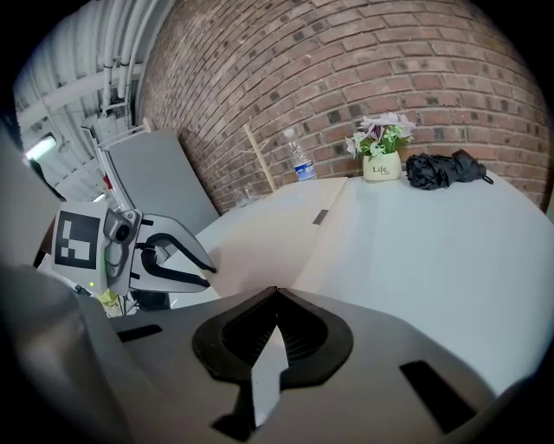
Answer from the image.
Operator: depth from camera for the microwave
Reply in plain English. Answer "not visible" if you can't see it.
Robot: not visible
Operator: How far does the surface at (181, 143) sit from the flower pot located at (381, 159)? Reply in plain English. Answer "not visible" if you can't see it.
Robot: It comes to 52.6in.
